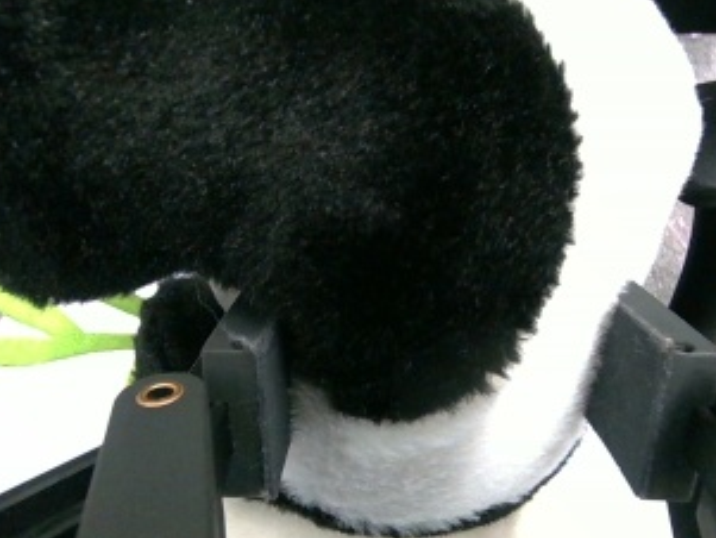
Comparing the spot at pixel (x=691, y=365) and the spot at pixel (x=305, y=453), the more distant object is the spot at pixel (x=305, y=453).
The distance separating the spot at pixel (x=674, y=267) and the spot at pixel (x=676, y=296) is roughly 71 centimetres.
From where the picture was taken, the spot at pixel (x=676, y=296) is about 45 centimetres away.
The spot at pixel (x=603, y=515) appears at a camera distance of 22 centimetres.
From where the picture was taken, the spot at pixel (x=341, y=327) is about 8 centimetres away.
The camera sees the spot at pixel (x=674, y=267) at a depth of 104 centimetres.
The camera sees the spot at pixel (x=681, y=244) at a depth of 107 centimetres.
